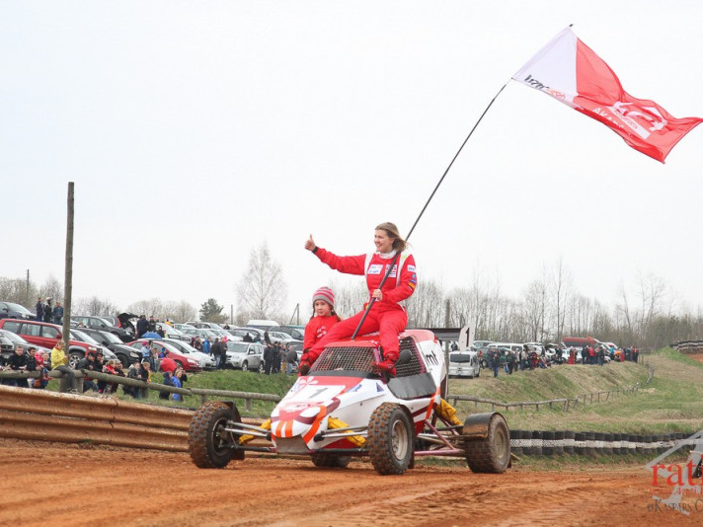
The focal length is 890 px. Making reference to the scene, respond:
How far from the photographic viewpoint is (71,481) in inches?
308

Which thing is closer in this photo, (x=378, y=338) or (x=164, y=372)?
(x=378, y=338)

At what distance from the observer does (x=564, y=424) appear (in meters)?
27.6

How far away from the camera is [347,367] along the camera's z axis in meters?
11.1

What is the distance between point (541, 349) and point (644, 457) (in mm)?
41943

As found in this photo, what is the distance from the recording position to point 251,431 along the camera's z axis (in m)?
10.2

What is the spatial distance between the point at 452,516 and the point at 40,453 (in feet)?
18.7

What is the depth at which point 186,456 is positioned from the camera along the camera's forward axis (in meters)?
12.7

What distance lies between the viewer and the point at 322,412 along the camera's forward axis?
33.2 ft

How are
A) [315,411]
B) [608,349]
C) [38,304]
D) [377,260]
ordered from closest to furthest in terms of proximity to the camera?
[315,411], [377,260], [38,304], [608,349]

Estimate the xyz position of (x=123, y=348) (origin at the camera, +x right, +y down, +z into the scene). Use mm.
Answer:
(-8590, 3225, 33666)

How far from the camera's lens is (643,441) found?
2323 centimetres

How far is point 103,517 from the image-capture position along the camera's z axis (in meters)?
5.98

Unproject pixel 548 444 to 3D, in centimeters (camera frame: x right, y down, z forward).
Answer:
(429, 395, 1953)

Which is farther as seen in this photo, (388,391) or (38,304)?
(38,304)

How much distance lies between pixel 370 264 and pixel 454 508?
16.8ft

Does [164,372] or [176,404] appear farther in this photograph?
[164,372]

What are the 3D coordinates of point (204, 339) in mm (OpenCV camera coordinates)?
(-7666, 4002, 46676)

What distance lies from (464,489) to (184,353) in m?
28.9

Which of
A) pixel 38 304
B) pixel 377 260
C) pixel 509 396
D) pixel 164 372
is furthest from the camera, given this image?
pixel 509 396

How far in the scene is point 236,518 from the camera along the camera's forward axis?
6.17m

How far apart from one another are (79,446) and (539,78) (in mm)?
9222

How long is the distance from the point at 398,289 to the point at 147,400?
7.13m
